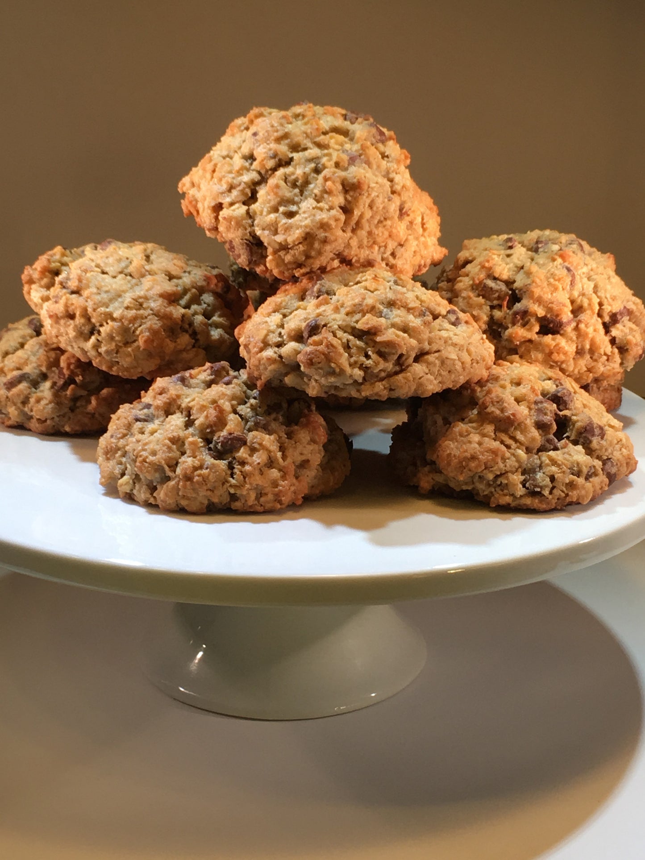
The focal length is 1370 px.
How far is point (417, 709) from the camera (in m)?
0.504
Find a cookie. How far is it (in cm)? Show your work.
Position in the image: (313, 193)
Edge pixels: (189, 173), (437, 217)
Size in pixels = √((437 − 189)² + (217 − 173)²) = 252 px
Actual size ≈ 8.3 cm
Depth = focal length × actual size / size in pixels = 1370 × 8.3 / 252 = 45.1 cm
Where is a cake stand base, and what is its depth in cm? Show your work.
Position in the image: (284, 659)
Edge pixels: (150, 659), (423, 657)
Size in pixels = √((423 − 150)² + (659 − 657)²) = 273 px
Actual size ≈ 10.1 cm
Depth = focal length × actual size / size in pixels = 1370 × 10.1 / 273 = 50.7 cm
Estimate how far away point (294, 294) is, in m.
0.447
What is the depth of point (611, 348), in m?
0.503
